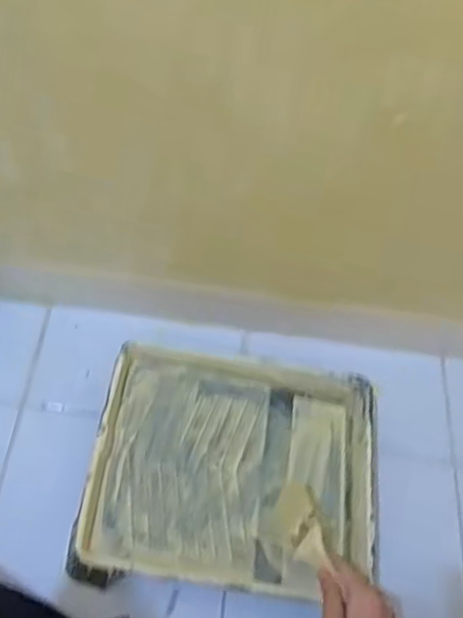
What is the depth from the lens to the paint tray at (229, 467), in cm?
82.8
